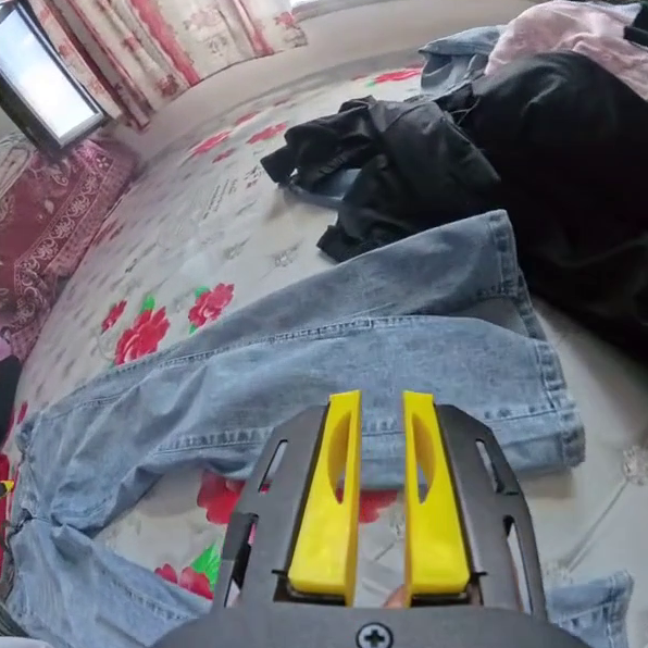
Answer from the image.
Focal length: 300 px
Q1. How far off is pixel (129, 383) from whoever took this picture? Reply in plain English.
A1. Approximately 39.7 centimetres.

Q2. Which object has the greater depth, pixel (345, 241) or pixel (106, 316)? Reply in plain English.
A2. Pixel (106, 316) sits farther back.

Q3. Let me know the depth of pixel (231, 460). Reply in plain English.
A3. Roughly 23.9 centimetres from the viewpoint.

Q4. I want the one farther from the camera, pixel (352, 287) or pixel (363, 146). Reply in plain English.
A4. Pixel (363, 146), it's more distant.

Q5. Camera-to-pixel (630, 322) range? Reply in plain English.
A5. Pixel (630, 322) sits about 15.4 centimetres away.

